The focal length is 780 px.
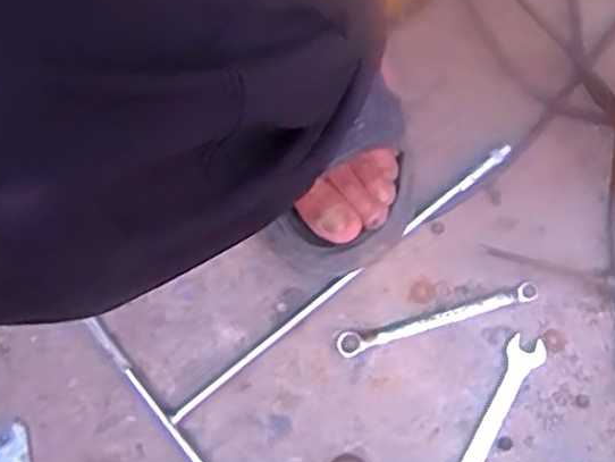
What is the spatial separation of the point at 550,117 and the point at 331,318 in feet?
0.698

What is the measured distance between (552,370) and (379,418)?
11.9 centimetres

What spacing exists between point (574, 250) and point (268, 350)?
21.9 centimetres

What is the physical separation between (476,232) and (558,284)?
0.066 meters

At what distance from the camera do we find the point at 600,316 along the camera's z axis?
51.4 cm

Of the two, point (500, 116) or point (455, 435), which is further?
point (500, 116)

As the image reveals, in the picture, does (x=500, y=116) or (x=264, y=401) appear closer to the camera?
(x=264, y=401)

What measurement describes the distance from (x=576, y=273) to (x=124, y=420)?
1.024ft

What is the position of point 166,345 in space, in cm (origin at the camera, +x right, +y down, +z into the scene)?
(-9.2, 7.5, 52.3)

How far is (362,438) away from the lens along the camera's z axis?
1.674ft

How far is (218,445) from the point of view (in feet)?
1.671

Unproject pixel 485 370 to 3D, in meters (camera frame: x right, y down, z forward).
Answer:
(0.118, 0.092, 0.514)

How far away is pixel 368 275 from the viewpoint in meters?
0.539

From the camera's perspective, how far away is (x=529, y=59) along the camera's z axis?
1.847 ft

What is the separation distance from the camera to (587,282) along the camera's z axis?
518 mm

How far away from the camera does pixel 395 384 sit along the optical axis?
51.5cm

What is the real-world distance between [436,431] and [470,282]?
0.331 ft

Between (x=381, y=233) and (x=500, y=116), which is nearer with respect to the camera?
(x=381, y=233)

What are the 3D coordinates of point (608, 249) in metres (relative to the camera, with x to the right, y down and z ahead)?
(0.208, 0.013, 0.526)

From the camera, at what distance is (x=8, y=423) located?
1.671ft

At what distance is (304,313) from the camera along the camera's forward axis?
51.7 centimetres
